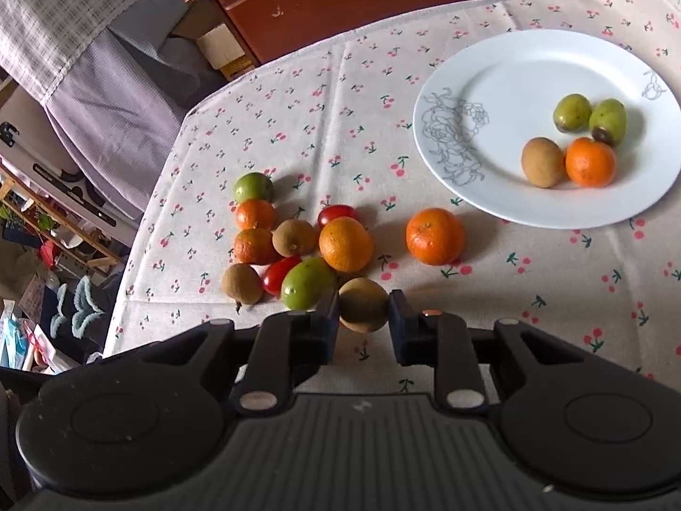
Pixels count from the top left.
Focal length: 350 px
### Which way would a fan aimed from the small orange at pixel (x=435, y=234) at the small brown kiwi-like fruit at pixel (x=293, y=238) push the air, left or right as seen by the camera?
left

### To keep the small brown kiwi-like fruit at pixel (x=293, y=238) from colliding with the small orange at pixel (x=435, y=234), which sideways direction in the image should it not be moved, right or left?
right

